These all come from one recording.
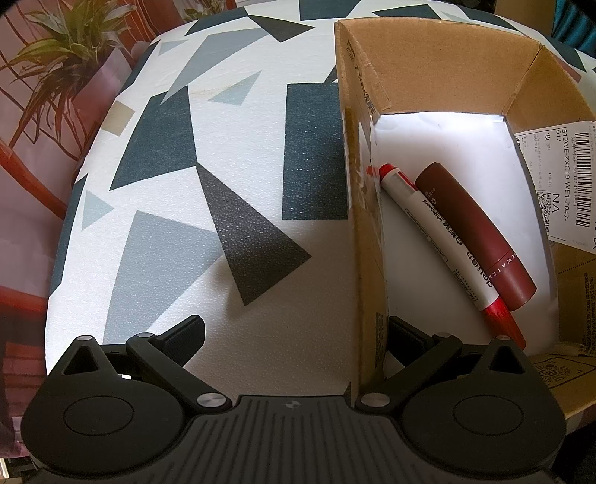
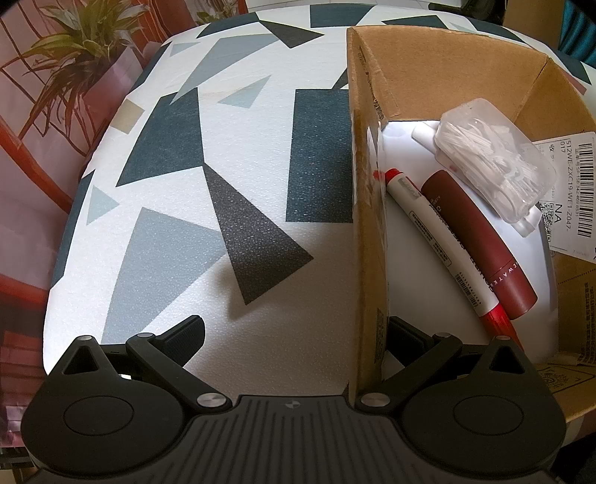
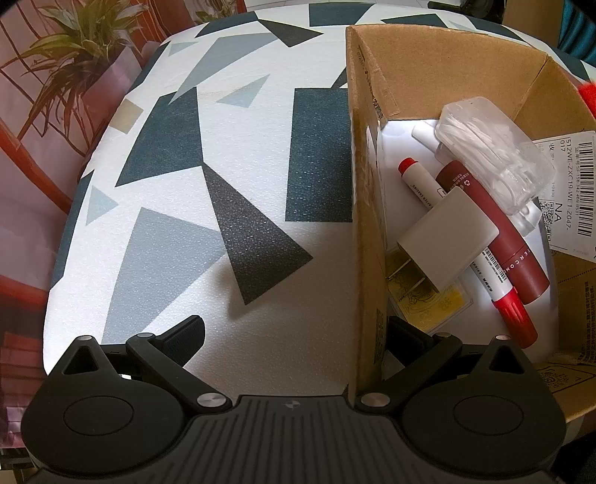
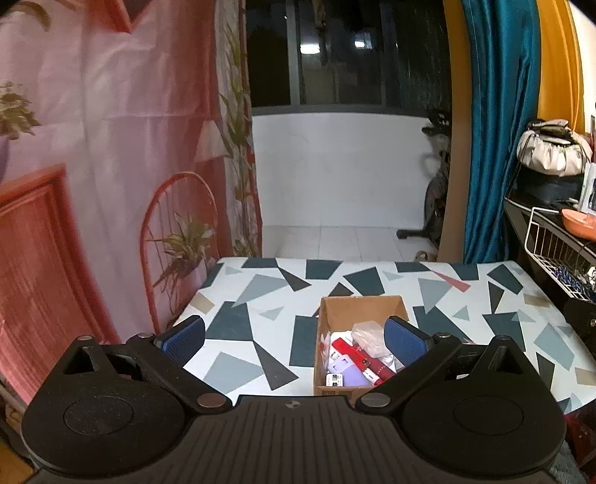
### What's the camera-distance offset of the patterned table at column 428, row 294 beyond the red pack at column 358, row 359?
approximately 0.216 m

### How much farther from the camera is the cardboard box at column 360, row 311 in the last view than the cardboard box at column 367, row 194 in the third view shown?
0.423 m

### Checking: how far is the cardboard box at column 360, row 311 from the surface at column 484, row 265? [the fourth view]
approximately 0.538 m

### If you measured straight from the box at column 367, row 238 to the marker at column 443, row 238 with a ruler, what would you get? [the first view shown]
approximately 0.084 m

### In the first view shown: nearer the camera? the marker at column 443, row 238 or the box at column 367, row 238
the box

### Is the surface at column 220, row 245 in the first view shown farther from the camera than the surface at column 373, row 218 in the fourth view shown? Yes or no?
no

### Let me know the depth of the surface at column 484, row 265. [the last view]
approximately 0.748 m

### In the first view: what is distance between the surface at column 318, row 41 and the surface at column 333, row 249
approximately 0.258 m

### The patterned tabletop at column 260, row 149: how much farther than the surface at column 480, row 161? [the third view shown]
approximately 0.080 m

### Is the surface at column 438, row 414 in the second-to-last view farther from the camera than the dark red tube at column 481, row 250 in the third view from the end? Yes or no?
no

